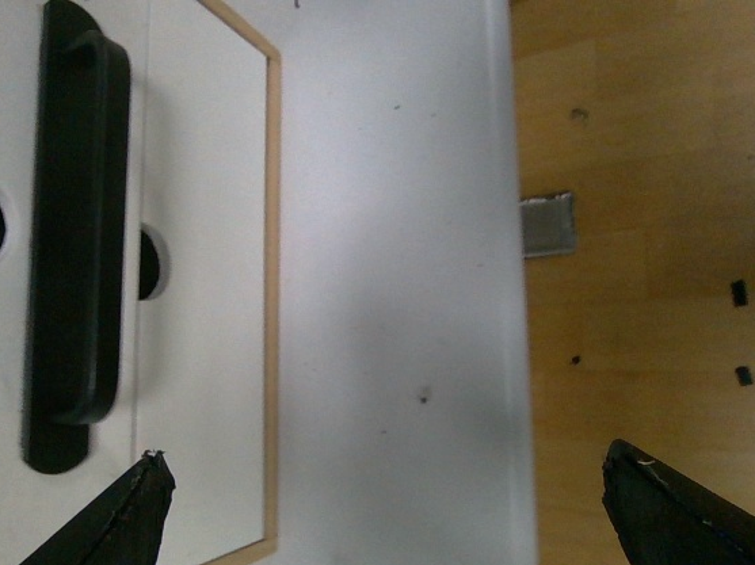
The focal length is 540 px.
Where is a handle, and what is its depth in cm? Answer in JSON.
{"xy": [79, 244], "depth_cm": 21.8}
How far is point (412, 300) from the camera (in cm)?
32.6
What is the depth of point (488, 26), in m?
0.315
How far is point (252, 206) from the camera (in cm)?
35.9
